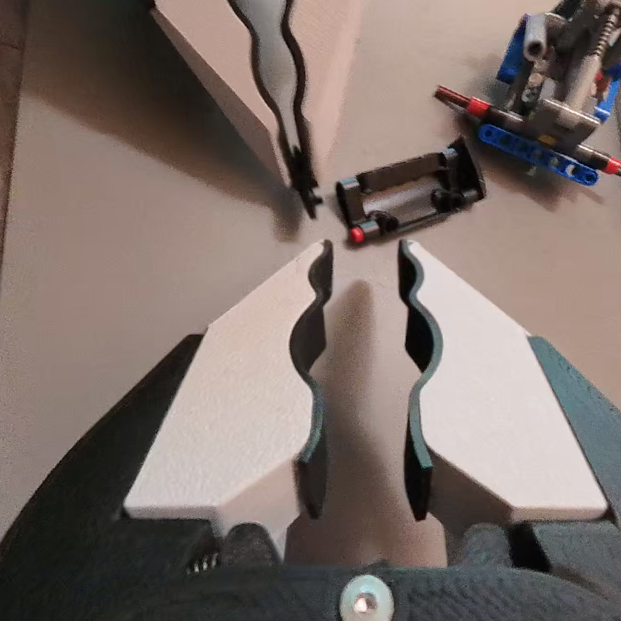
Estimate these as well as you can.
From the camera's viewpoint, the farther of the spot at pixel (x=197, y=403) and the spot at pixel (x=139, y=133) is the spot at pixel (x=139, y=133).
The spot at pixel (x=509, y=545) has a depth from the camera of 63 millimetres.
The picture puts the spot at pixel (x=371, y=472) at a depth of 150 millimetres.
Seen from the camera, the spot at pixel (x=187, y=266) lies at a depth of 157 millimetres.
